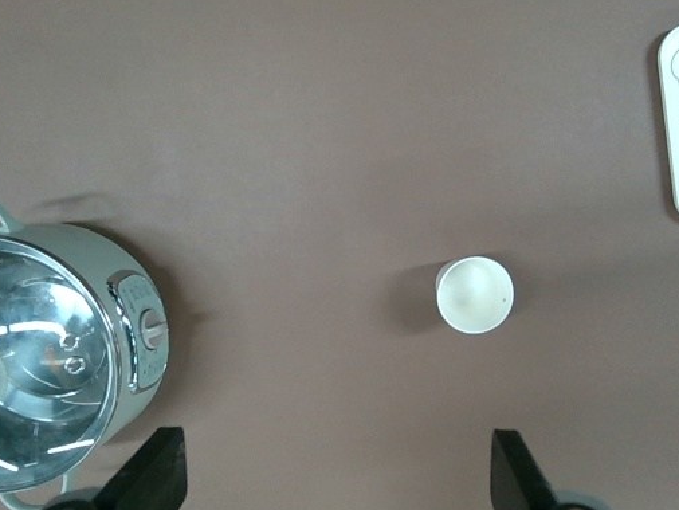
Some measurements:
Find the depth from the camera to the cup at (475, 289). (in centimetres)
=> 51.5
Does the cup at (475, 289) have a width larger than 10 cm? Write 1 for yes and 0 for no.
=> 0
